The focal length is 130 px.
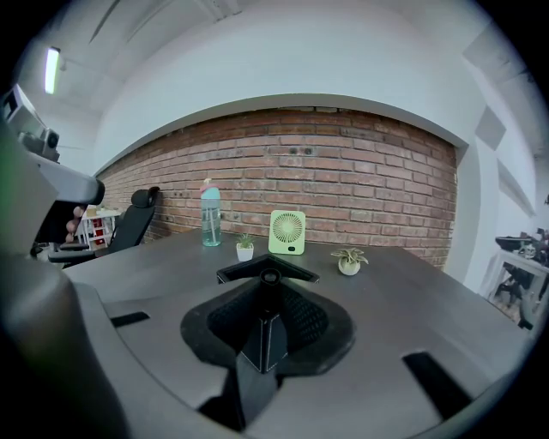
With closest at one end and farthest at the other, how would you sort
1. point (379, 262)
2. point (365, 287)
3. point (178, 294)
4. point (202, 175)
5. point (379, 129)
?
point (178, 294)
point (365, 287)
point (379, 262)
point (379, 129)
point (202, 175)

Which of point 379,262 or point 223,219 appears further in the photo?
point 223,219

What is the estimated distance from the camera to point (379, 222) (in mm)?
541

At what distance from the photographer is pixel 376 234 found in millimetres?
552

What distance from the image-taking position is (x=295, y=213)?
490 millimetres

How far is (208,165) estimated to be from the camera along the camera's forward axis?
2.301 feet

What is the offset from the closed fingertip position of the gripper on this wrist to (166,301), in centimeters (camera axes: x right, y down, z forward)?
(-21.2, 12.4, 8.8)

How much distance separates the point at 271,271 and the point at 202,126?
96.5 cm

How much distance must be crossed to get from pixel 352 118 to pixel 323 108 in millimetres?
158

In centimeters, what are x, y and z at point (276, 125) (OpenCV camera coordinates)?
(2.1, -47.1, 59.2)

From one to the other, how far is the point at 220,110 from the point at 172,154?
51.8 centimetres

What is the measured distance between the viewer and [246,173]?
25.93 inches

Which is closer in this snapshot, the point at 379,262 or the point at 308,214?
the point at 379,262

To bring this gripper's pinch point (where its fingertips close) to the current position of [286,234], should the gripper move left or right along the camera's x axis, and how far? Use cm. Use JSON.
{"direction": "right", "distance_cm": 6.0}

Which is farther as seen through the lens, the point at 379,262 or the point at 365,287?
the point at 379,262

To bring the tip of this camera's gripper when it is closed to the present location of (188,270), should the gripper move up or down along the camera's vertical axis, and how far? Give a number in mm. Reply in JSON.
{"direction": "down", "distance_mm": 103}

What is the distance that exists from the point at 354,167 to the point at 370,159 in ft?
0.323

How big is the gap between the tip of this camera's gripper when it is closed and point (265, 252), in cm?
39.0

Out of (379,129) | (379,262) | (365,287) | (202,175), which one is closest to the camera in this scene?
(365,287)

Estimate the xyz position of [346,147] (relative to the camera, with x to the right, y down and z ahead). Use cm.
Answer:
(35.5, -33.6, 53.5)

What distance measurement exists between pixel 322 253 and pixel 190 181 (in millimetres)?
860

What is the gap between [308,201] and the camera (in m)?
0.608

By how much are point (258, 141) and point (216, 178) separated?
31.4 centimetres

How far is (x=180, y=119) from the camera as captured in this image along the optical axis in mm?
576

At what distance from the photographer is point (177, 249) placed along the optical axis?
43.4 centimetres

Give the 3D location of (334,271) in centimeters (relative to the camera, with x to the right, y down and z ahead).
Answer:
(18.8, 16.9, 35.8)

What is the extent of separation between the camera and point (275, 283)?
10.0cm
